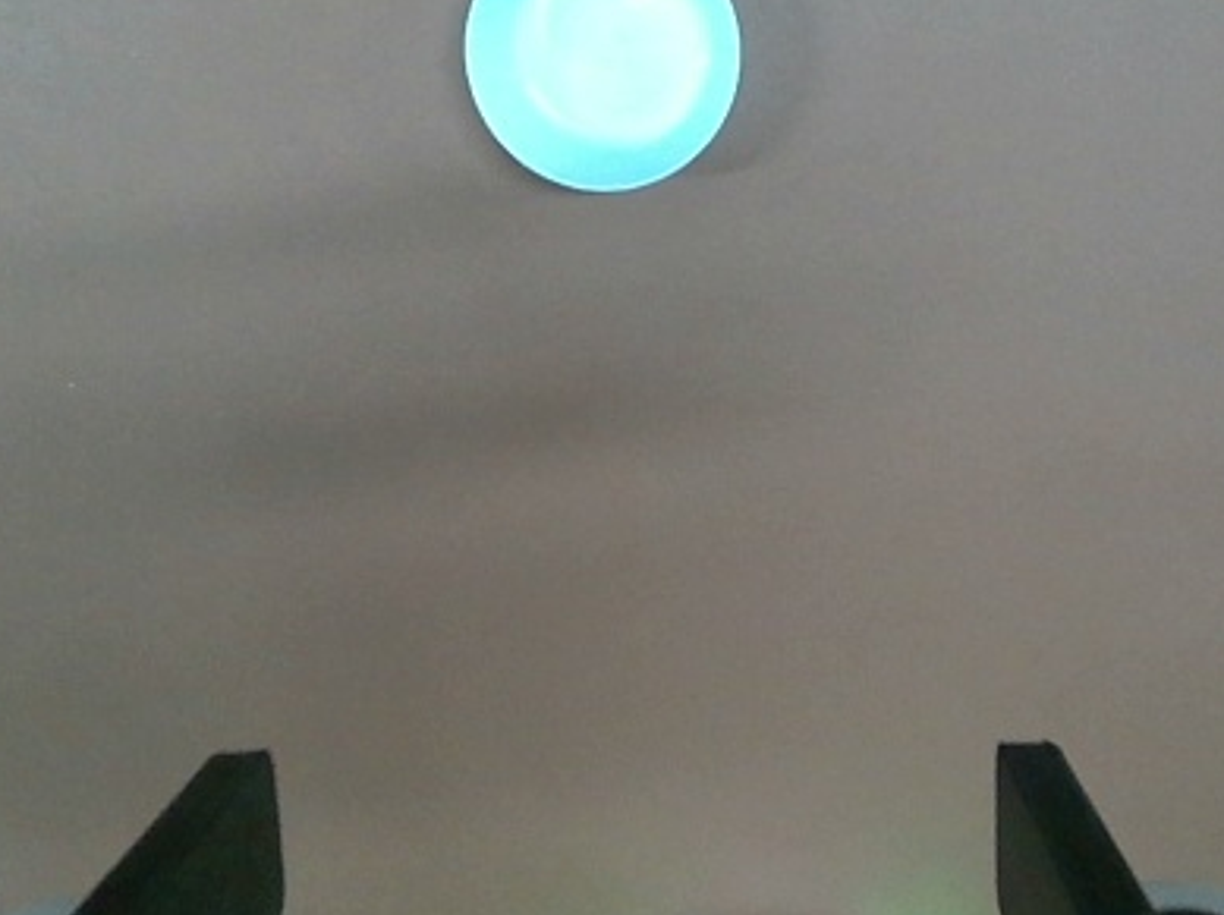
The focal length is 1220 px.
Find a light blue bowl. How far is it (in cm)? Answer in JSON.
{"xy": [602, 26], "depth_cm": 56.1}
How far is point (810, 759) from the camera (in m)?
0.664
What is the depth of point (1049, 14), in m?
0.557
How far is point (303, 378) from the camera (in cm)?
61.6
